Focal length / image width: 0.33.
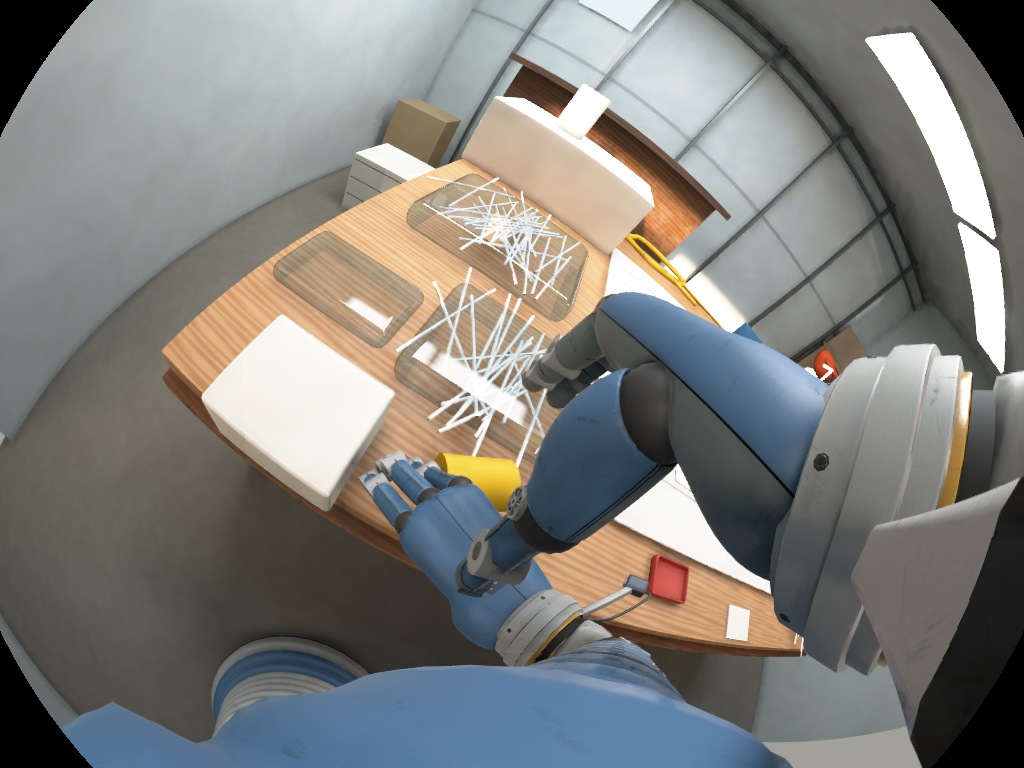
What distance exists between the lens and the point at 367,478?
384 mm

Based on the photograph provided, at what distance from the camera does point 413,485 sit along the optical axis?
0.346m

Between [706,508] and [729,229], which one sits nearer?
[706,508]

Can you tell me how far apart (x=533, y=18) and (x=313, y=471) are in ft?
10.054

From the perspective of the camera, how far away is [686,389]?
9.4 cm

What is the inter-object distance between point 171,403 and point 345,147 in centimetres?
203.2

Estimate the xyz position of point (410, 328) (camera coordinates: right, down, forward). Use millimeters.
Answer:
(-209, -114, 677)

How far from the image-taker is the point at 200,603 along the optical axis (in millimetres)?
614

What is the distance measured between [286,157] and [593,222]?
5.892ft

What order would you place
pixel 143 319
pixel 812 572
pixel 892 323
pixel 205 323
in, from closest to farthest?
pixel 812 572, pixel 205 323, pixel 143 319, pixel 892 323

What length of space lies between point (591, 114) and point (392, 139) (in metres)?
1.717

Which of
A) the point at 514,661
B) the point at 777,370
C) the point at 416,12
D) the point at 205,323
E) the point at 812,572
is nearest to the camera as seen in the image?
the point at 812,572

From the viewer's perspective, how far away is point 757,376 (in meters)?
0.075

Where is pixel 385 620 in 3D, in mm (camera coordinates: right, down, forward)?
(-438, 819, 934)

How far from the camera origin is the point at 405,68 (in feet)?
5.368

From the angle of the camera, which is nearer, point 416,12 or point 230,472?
point 230,472

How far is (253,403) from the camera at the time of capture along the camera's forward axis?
0.343 metres

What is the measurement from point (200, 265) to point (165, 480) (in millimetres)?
1064

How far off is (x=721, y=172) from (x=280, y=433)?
9.856 ft

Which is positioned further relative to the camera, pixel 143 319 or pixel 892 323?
pixel 892 323

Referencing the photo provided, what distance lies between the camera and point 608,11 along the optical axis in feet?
4.258

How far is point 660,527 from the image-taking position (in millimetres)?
722

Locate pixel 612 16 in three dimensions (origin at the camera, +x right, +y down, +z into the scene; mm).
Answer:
(705, -2579, 1322)
